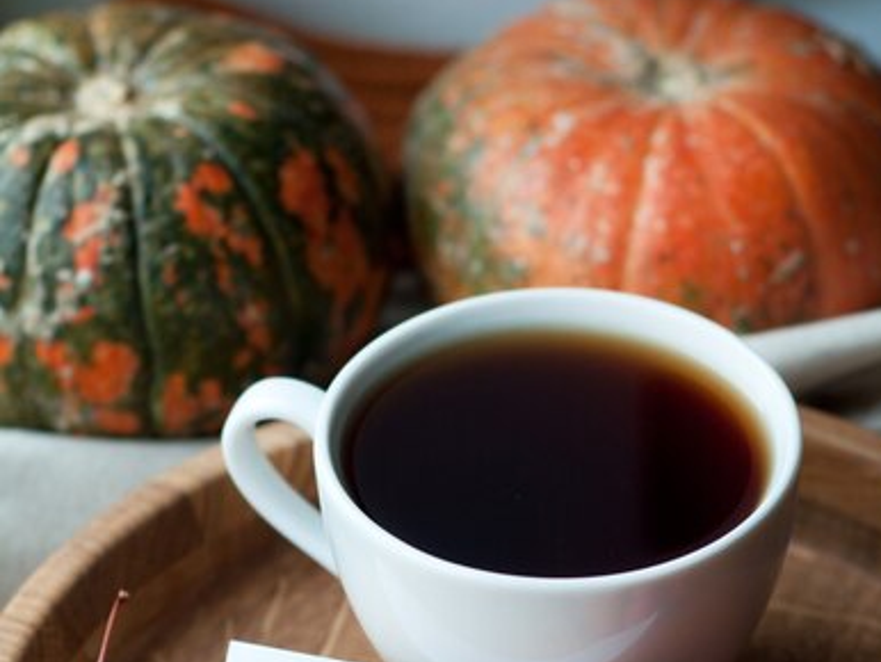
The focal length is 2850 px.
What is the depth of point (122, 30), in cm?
68.1
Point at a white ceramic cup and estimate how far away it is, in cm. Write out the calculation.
Location: (532, 612)
Endpoints: (227, 453), (774, 580)
Size in pixels = sqrt((774 - 227)**2 + (580 - 453)**2) = 562 px
True size ~ 10.2 cm
Depth = focal length * true size / size in pixels = 2850 * 10.2 / 562 = 51.7 cm
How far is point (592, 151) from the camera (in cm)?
65.8
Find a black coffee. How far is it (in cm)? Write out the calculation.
Location: (555, 455)
Endpoints: (345, 450), (765, 464)
Size in pixels = sqrt((765 - 345)**2 + (464 - 450)**2) = 420 px
True size ~ 7.9 cm
Depth = focal length * true size / size in pixels = 2850 * 7.9 / 420 = 53.6 cm
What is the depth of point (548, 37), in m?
0.697
